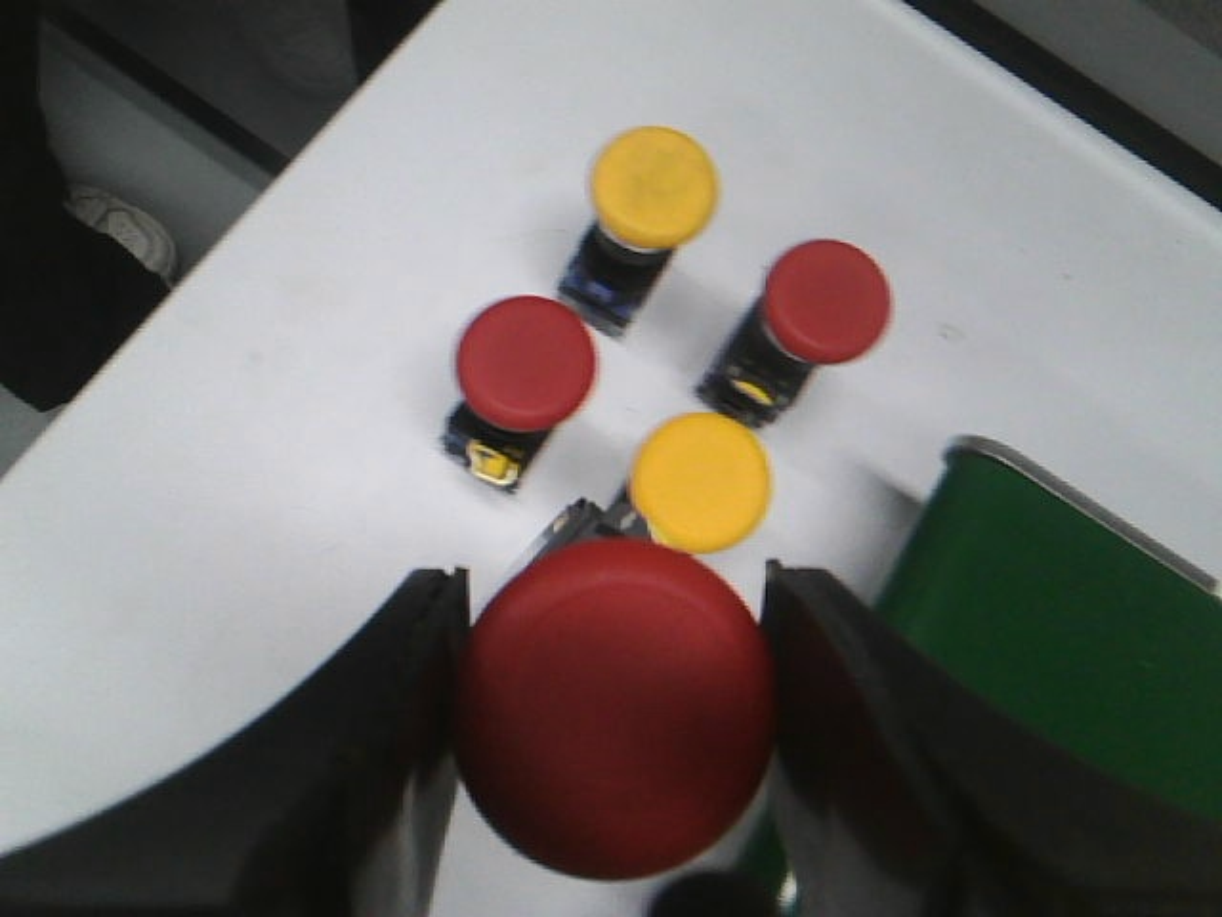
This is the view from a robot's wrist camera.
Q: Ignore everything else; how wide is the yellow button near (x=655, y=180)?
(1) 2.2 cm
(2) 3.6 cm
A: (2)
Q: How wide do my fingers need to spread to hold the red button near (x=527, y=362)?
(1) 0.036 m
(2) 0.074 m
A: (1)
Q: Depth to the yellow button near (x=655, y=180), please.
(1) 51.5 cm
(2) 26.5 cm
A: (2)
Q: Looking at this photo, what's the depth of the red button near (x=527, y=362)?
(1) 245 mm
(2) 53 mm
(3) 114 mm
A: (1)
